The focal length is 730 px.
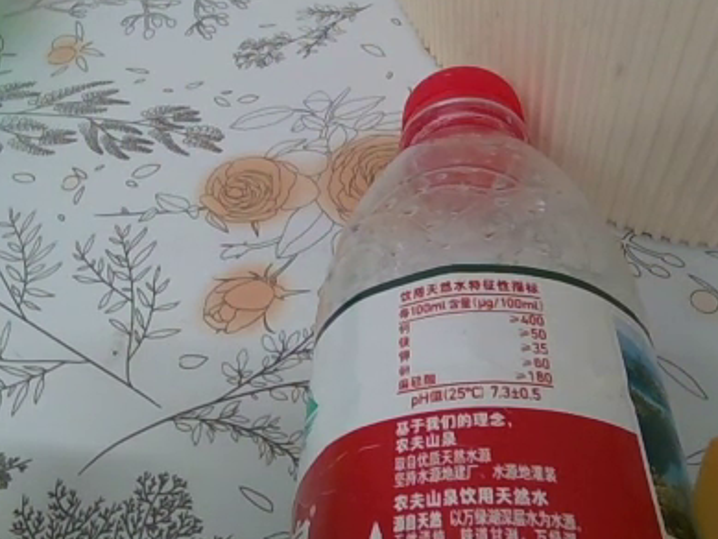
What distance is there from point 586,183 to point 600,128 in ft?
0.072

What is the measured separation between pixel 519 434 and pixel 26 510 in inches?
4.82

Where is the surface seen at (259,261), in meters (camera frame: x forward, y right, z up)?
(0.200, -0.027, 0.002)

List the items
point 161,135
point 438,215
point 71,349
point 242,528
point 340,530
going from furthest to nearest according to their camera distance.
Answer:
1. point 161,135
2. point 71,349
3. point 242,528
4. point 438,215
5. point 340,530

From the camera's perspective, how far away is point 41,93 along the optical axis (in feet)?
0.813

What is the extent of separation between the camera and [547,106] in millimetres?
184

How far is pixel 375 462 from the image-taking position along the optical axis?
3.82 inches

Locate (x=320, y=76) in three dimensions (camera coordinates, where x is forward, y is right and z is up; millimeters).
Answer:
(243, -13, 66)

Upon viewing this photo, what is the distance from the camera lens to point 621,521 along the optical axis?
3.47 inches

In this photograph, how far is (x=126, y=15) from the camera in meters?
0.271

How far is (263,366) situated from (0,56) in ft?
0.560

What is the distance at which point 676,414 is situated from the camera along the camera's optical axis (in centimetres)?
16.9

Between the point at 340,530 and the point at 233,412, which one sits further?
the point at 233,412

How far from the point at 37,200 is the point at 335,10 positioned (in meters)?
0.127

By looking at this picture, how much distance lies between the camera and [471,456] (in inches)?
3.63

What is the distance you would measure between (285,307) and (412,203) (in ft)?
0.227

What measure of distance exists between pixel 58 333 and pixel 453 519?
0.137 meters

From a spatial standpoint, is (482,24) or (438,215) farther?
(482,24)

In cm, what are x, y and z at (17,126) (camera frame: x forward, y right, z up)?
(23.8, -11.5, 4.8)

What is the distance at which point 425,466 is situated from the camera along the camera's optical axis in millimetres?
93

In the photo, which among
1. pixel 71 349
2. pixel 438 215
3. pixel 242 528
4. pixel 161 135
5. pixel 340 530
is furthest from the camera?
pixel 161 135

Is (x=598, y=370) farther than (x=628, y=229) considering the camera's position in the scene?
No

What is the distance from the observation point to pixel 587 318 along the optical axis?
0.350 feet
